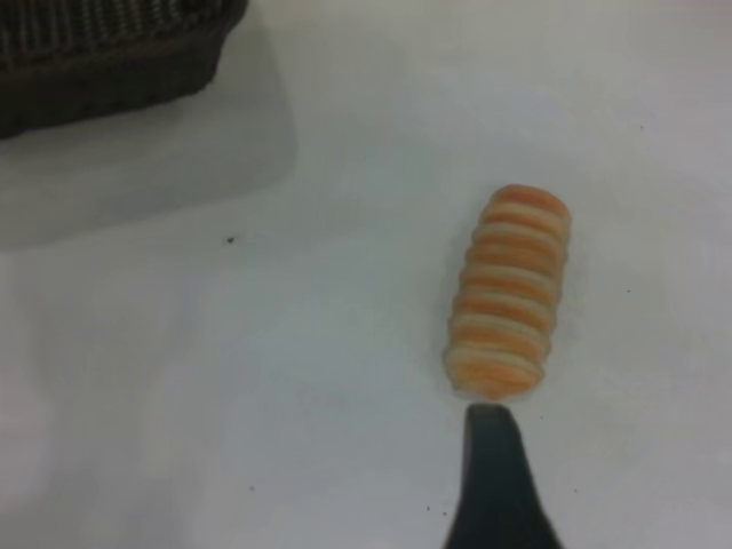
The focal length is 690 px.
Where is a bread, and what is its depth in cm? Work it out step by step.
Location: (504, 308)
Endpoints: (460, 282), (557, 302)
Span in the image = √((557 - 460)² + (302 - 282)²) = 99 px
Real span ≈ 6.1 cm
Depth = focal length × real span / span in the image = 690 × 6.1 / 99 = 42.5 cm
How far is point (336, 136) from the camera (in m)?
0.536
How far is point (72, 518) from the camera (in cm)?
41.9
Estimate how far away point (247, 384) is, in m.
0.450
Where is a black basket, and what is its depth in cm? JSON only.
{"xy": [168, 56], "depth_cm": 46.6}
